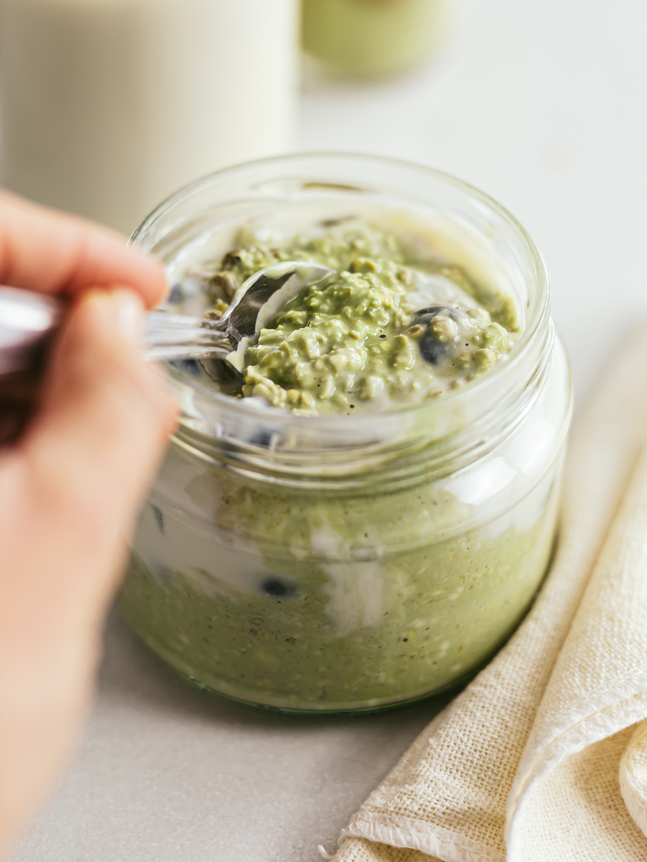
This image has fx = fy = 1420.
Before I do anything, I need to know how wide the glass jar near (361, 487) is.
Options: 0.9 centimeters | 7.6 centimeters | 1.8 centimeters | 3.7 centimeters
7.6 centimeters
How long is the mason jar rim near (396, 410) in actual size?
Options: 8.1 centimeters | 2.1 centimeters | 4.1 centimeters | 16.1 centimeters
8.1 centimeters
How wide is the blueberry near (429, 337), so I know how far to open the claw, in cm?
1.1 centimeters
